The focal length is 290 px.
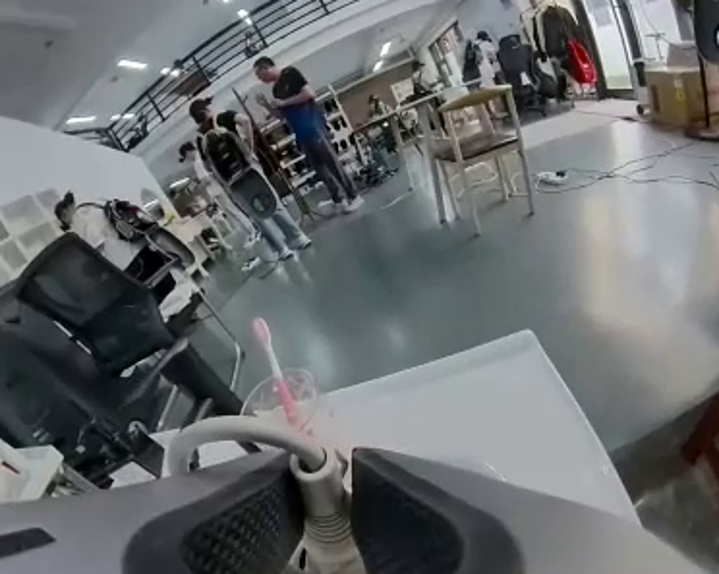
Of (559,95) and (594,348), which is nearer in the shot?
(594,348)

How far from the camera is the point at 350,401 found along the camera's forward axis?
0.34m

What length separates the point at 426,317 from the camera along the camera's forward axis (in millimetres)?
1213

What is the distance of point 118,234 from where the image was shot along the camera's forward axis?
2096 mm

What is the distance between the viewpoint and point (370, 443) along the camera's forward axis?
0.29 metres

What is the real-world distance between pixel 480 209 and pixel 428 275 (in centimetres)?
70.8

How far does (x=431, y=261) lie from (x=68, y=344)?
1930mm

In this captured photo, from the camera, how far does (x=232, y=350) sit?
167.4cm

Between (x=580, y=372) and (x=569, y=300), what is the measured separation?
1.075 feet

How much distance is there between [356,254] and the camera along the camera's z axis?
6.879 ft

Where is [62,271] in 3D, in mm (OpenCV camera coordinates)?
(-1095, -78, 775)

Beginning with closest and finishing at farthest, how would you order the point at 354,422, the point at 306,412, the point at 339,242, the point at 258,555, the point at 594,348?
1. the point at 258,555
2. the point at 306,412
3. the point at 354,422
4. the point at 594,348
5. the point at 339,242

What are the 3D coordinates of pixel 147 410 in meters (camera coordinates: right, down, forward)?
(-1.168, 0.680, 1.289)

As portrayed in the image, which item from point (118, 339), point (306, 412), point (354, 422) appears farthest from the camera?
point (118, 339)

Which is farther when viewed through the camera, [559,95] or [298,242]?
[559,95]

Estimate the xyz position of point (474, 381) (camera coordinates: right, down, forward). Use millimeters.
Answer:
(126, 101, 299)

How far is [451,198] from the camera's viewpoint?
1811mm

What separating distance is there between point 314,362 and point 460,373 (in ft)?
3.44

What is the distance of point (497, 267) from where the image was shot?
128.4 centimetres

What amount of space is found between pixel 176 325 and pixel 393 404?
1156 mm

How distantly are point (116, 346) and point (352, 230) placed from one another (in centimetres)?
196.3

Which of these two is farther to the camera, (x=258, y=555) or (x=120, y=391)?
(x=120, y=391)

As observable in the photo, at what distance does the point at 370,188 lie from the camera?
351.5cm
